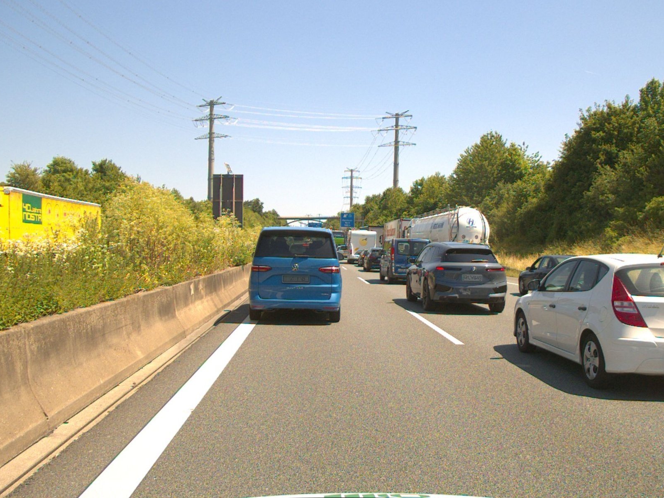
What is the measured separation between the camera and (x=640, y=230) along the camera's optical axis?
41.1 m

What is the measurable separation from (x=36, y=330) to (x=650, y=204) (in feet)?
136

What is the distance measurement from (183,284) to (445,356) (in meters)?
5.27

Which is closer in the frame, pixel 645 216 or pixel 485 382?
pixel 485 382

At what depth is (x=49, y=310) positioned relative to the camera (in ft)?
21.3

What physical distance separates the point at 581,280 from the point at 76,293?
6.14m

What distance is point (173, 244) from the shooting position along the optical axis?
12464 millimetres

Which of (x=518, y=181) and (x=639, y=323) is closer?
(x=639, y=323)

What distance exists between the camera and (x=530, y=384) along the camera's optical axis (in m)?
7.57

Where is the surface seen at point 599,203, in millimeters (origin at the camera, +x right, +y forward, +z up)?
(19314, 48198, 3123)

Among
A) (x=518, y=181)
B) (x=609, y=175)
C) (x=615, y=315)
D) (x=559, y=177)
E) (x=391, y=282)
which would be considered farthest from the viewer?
(x=518, y=181)

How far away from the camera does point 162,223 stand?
11010 millimetres

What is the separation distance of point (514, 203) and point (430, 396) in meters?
61.5

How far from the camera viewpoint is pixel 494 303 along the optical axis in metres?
17.2

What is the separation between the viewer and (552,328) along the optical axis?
8.98 meters

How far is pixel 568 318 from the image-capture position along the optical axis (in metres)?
8.35

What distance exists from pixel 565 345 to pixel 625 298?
1666mm

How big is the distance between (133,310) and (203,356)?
1.11 m

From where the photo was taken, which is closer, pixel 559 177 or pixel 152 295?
pixel 152 295

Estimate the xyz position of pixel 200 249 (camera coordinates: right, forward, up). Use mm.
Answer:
(-2862, 14589, -3)

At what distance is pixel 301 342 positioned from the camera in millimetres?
10871

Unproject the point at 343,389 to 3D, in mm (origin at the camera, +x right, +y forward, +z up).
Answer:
(132, 7407, -1472)

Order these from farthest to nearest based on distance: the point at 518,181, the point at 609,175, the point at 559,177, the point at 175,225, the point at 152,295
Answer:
the point at 518,181
the point at 559,177
the point at 609,175
the point at 175,225
the point at 152,295
